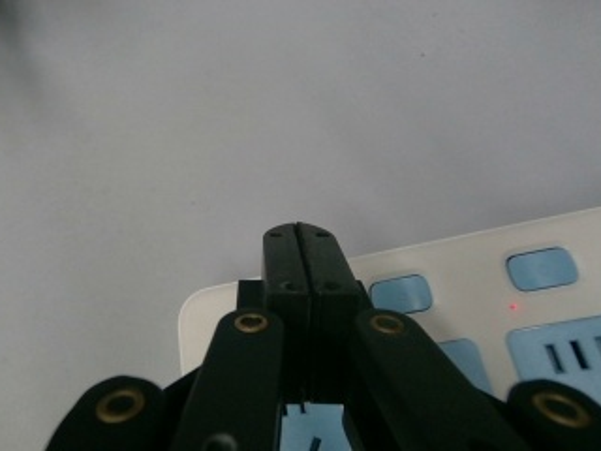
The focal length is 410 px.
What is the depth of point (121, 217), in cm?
19.5
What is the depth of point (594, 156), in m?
0.15
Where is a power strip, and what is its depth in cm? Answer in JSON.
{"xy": [494, 286], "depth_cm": 12.2}
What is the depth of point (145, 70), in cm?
22.5
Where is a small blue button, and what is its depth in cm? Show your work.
Location: (541, 269)
Endpoints: (538, 250), (546, 289)
Apparent size = sqrt((546 - 538)^2 + (289 - 250)^2) = 40 px
Actual size ≈ 1.2 cm
Depth = focal length * actual size / apparent size = 410 * 1.2 / 40 = 12.3 cm
